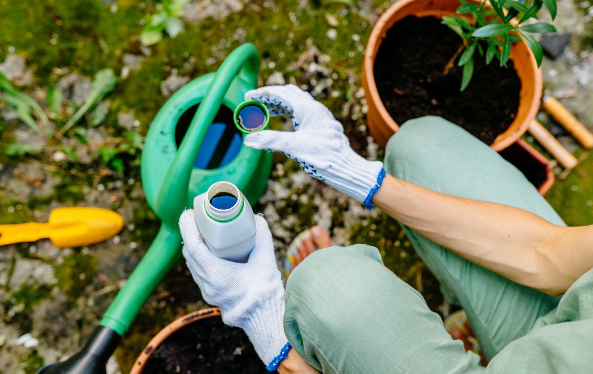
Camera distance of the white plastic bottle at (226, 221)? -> 58.8 cm
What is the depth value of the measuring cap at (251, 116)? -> 69.6 cm
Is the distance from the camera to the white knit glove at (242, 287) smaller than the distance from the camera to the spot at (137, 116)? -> yes
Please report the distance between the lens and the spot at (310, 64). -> 94.2 cm
